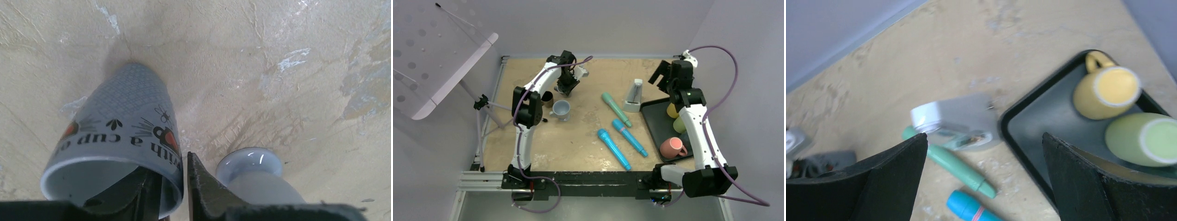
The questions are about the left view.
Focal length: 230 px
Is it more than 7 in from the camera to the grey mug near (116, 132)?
Nope.
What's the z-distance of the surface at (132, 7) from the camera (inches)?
6.0
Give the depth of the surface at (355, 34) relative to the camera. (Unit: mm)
168
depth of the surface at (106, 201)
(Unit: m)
0.071
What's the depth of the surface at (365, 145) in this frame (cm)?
22.3
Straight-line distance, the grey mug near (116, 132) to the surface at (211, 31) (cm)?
10.0
